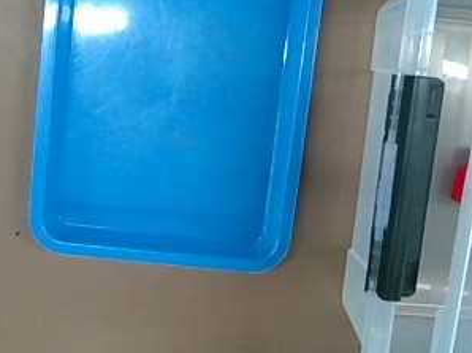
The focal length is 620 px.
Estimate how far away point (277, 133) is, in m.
0.631
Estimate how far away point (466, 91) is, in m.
0.636
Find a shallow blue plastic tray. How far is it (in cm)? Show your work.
Pixel: (175, 89)
Opposite edges: (38, 80), (309, 107)
Apparent size = sqrt((309 - 38)^2 + (107 - 80)^2) = 272 px
Real size: about 26.8 cm
Depth = focal length * real size / apparent size = 620 * 26.8 / 272 = 61.1 cm
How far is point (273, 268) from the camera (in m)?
0.659
